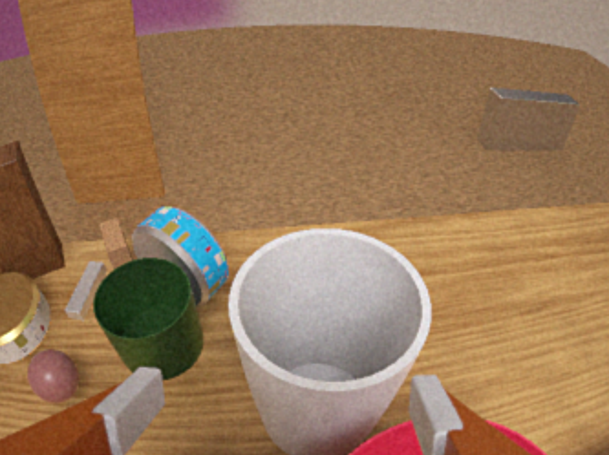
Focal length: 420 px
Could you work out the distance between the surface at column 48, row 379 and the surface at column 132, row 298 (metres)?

roughly 0.10m

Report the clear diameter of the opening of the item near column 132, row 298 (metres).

roughly 0.07m

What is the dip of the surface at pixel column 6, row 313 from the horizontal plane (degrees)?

roughly 0°

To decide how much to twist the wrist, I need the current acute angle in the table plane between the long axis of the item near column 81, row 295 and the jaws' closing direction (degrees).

roughly 88°

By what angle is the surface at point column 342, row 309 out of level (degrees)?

roughly 87°

